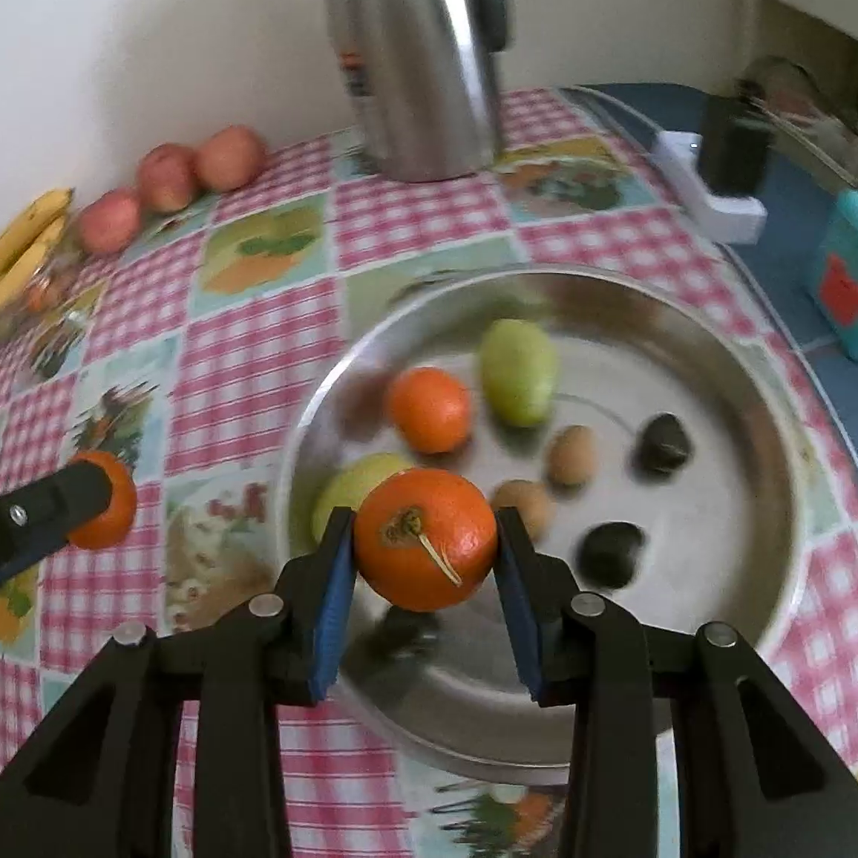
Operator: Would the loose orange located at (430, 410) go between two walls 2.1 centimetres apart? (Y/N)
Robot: N
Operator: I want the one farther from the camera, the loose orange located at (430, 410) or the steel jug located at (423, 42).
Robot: It's the steel jug.
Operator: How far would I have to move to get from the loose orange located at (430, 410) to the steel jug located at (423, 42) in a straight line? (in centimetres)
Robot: About 25.8 centimetres apart.
